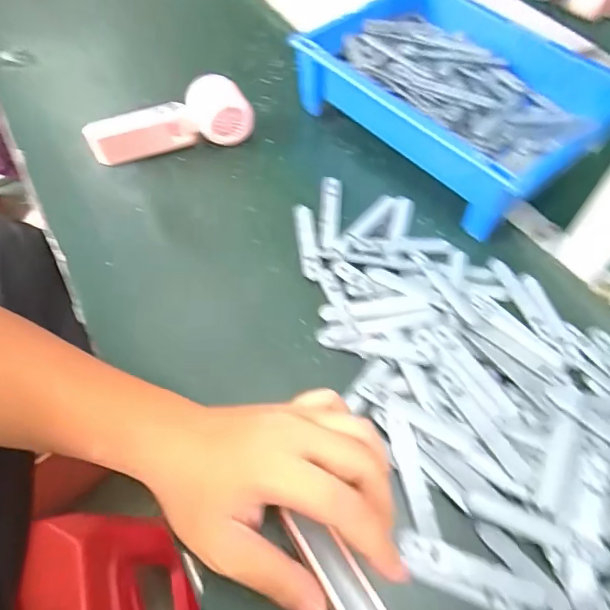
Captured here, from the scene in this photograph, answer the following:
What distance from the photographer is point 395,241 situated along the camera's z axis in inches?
17.52

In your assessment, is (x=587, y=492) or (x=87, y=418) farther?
(x=587, y=492)

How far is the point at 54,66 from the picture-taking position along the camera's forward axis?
0.628 m

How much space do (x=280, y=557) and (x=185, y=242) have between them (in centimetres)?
29.7

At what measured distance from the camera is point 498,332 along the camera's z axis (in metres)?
0.390

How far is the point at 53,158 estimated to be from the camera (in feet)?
1.674

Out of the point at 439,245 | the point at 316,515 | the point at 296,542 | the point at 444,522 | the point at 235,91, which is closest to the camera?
the point at 316,515

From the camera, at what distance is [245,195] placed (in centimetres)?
48.5

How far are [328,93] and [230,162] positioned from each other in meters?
0.137

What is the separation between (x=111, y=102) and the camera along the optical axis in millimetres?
602

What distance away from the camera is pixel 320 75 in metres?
0.503

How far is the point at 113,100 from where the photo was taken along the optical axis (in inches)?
23.86

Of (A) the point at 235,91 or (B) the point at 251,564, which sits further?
(A) the point at 235,91

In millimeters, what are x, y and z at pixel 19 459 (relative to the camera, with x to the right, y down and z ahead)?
(-287, 155, 478)

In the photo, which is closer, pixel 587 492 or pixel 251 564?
pixel 251 564

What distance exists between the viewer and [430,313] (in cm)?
39.6

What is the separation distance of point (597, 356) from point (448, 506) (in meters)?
0.186

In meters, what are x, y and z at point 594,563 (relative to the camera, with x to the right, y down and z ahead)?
(0.188, 0.167, 0.296)

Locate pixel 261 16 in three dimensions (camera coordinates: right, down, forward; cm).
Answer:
(-6.3, -42.1, 66.5)

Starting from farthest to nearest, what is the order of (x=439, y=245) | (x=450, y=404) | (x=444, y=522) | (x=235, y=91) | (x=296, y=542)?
(x=235, y=91)
(x=439, y=245)
(x=450, y=404)
(x=444, y=522)
(x=296, y=542)

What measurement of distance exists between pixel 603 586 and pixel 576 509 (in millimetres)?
44

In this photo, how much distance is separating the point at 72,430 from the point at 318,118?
1.461 ft

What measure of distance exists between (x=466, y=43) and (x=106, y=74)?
478mm
